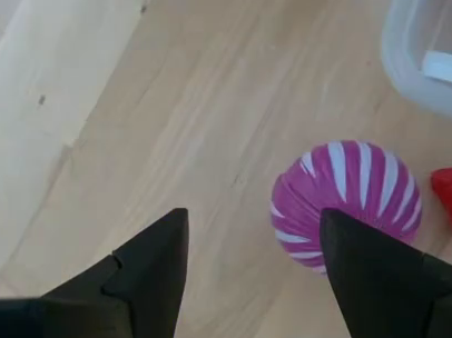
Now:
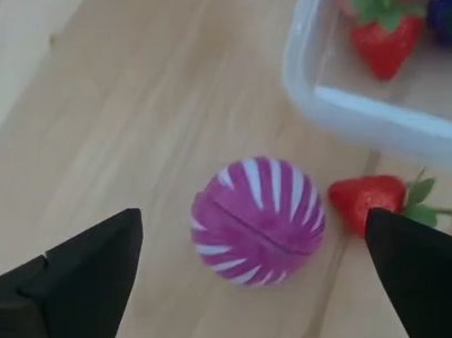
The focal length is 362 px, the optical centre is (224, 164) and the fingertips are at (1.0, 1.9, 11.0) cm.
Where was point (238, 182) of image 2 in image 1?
[320, 170]
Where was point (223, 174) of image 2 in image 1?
[306, 158]
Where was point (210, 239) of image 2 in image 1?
[288, 227]
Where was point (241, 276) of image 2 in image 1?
[320, 266]
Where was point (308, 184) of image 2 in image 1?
[405, 174]
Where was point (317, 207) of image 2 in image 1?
[413, 202]
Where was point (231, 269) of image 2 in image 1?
[308, 260]
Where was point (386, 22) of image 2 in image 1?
out of view
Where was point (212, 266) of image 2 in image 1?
[290, 253]
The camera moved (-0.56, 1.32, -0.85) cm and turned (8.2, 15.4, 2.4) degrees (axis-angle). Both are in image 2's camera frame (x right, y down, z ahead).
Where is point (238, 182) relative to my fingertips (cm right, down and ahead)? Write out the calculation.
In image 1: (320, 170)
Lens distortion: small
Corrected for the turn = (320, 170) rotated by (-8.2, -15.4, -2.4) degrees = (222, 220)
Shift in y = 220 − 182 = 38 px
Pixels from centre = 220 − 164 = 56 px
Depth = (focal length × move down − pixels from centre × move ahead) ÷ shift = (362 × 1.32 − 56 × (-0.85)) ÷ 38 = (477.84 − (-47.6)) ÷ 38 = 525.44 ÷ 38 = 13.8 cm
Right of the camera = (x − centre x) × depth ÷ focal length = (238 − 224) × 13.8 ÷ 362 = 0.5 cm
Down from the camera = (y − centre y) × depth ÷ focal length = (182 − 164) × 13.8 ÷ 362 = 0.7 cm
From the fingertips = (right, down, depth) − fingertips = (0.5, 0.7, 13.8) − (1.0, 1.9, 11.0) = (-0.5, -1.2, 2.8) cm
Would closing now pinch that exact spot? no
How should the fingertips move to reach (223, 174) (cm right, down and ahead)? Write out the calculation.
In image 1: (306, 158)
Lens distortion: small
Corrected for the turn = (306, 158) rotated by (-8.2, -15.4, -2.4) degrees = (208, 209)
Shift in y = 209 − 174 = 35 px
Pixels from centre = 209 − 164 = 45 px
Depth = (focal length × move down − pixels from centre × move ahead) ÷ shift = (362 × 1.32 − 45 × (-0.85)) ÷ 35 = (477.84 − (-38.25)) ÷ 35 = 516.09 ÷ 35 = 14.7 cm
Right of the camera = (x − centre x) × depth ÷ focal length = (223 − 224) × 14.7 ÷ 362 = 0.0 cm
Down from the camera = (y − centre y) × depth ÷ focal length = (174 − 164) × 14.7 ÷ 362 = 0.4 cm
From the fingertips = (right, down, depth) − fingertips = (0.0, 0.4, 14.7) − (1.0, 1.9, 11.0) = (-1.0, -1.5, 3.7) cm
Would closing now pinch that exact spot? no
